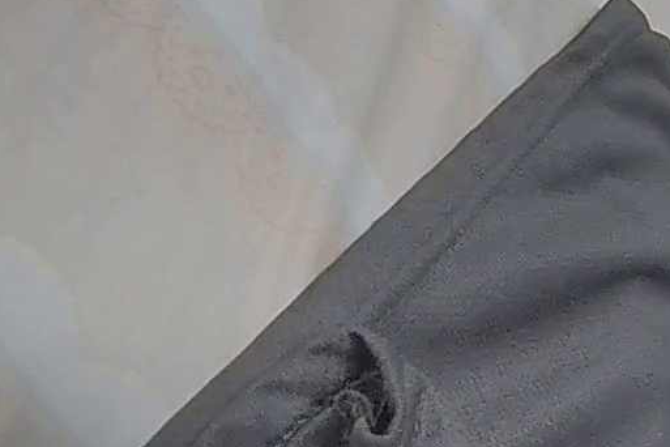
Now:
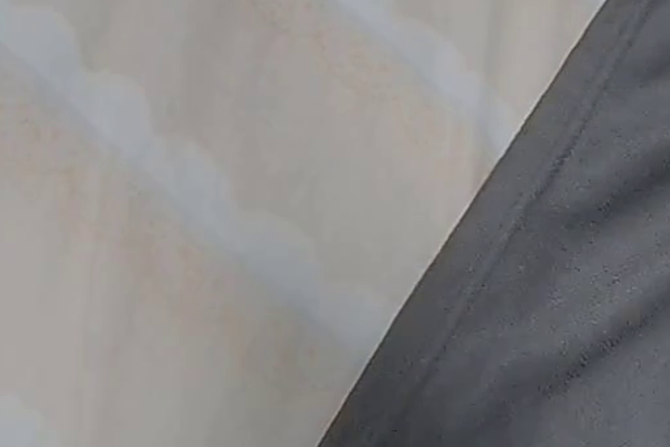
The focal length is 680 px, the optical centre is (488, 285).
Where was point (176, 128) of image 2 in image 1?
out of view
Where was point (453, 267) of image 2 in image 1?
[264, 372]
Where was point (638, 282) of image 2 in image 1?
[504, 432]
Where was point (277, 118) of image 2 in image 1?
[68, 116]
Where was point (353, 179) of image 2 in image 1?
[149, 223]
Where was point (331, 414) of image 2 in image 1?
out of view
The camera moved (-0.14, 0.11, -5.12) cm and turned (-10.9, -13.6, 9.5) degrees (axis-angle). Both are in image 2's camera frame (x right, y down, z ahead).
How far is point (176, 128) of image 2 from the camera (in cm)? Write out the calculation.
Same point in image 1: out of view, so can't triangulate
Depth by eye ≈ 16.3 cm
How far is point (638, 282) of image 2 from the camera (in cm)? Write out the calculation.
Same point in image 1: (504, 432)
Lens distortion: small
Without the rotation = (504, 432) rotated by (10.9, 13.6, -9.5) degrees = (681, 285)
Parallax in x = 681 − 638 = 43 px
Pixels from centre = 681 − 488 = 193 px
Depth = (focal length × move right − pixels from centre × move ahead) / parallax = (680 × (-0.14) − 193 × (-5.12)) / 43 = (-95.2 − (-988.16)) / 43 = 892.96 / 43 = 20.8 cm
